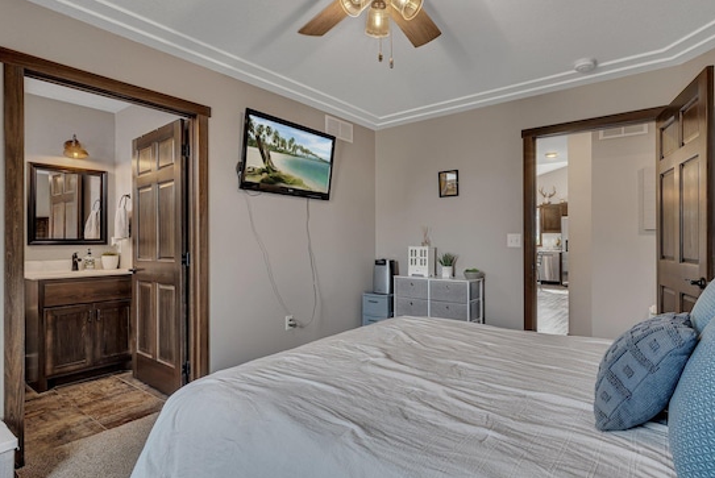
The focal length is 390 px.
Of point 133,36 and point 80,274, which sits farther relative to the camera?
point 80,274

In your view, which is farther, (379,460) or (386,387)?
(386,387)

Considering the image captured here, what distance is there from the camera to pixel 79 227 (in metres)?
4.13

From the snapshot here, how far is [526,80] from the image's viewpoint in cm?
331

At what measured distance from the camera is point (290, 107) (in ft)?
11.9

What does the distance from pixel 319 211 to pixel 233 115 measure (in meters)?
1.19

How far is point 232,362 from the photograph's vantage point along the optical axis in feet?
10.3

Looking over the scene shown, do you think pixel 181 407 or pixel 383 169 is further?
pixel 383 169

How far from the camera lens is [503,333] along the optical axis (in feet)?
6.77

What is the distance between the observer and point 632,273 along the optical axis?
3.84 meters

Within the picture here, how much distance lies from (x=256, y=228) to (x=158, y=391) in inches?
60.9

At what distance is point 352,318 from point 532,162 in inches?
93.9

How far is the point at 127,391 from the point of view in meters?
3.33

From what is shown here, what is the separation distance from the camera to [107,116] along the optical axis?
14.1 feet

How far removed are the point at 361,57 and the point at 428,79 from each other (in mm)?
696

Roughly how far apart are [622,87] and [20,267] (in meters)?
4.25

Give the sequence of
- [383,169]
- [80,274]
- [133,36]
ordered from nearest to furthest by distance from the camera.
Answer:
[133,36] → [80,274] → [383,169]

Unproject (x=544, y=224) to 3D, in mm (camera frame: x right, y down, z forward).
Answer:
(4783, -371, 9863)

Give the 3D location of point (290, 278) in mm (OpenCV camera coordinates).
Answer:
(-604, 359, 3626)

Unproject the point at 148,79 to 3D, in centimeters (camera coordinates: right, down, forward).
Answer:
(-138, -106, 268)

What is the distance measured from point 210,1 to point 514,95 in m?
2.58

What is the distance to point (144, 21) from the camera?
98.1 inches

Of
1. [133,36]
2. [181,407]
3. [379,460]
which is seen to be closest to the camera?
[379,460]
